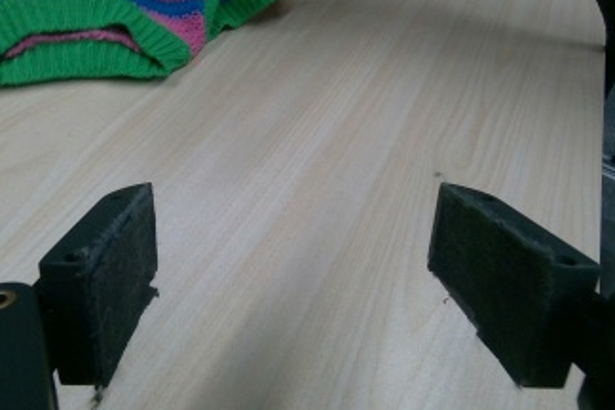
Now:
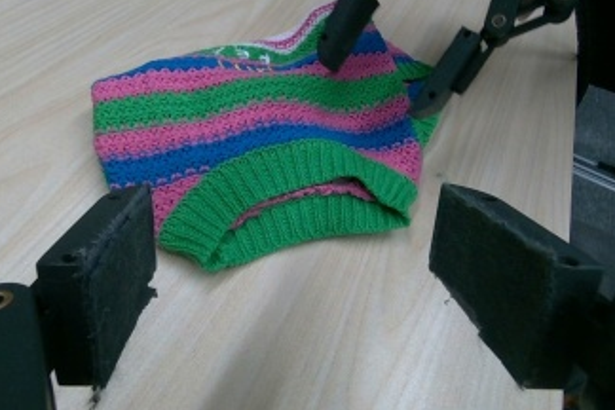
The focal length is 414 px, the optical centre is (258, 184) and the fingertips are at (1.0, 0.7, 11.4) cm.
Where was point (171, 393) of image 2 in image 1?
[187, 393]
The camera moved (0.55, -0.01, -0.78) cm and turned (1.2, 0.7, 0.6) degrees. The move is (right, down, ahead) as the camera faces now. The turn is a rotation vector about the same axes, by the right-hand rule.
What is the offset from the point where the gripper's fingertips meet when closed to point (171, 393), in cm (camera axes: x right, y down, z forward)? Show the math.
Match in image 1: (187, 393)
Lens distortion: small
Without the rotation = (187, 393) rotated by (-1.2, -0.7, -0.6) degrees = (183, 405)
Disparity in x = 183 - 171 = 12 px
Pixels from centre = 183 - 258 = -75 px
Depth = (focal length * move right - pixels from centre * move ahead) / disparity = (414 * 0.55 - (-75) * (-0.78)) / 12 = (227.7 - 58.5) / 12 = 169.2 / 12 = 14.1 cm
Right of the camera = (x - centre x) * depth / focal length = (171 - 258) * 14.1 / 414 = -3.0 cm
Down from the camera = (y - centre y) * depth / focal length = (393 - 184) * 14.1 / 414 = 7.1 cm
From the fingertips = (right, down, depth) - fingertips = (-3.0, 7.1, 14.1) - (1.0, 0.7, 11.4) = (-4.0, 6.4, 2.7) cm
Is that point where the fingertips would close? no
